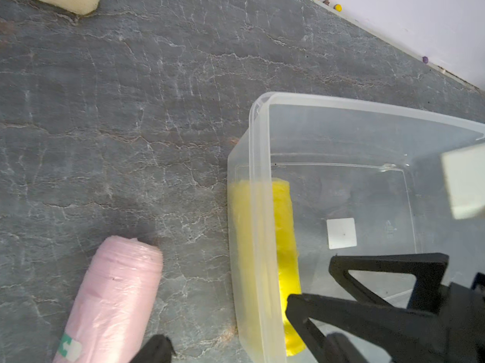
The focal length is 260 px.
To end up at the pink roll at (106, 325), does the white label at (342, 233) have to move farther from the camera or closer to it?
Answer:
closer
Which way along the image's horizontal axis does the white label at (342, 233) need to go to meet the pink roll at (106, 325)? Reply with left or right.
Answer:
left
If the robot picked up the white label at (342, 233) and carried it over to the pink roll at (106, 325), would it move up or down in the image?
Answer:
down
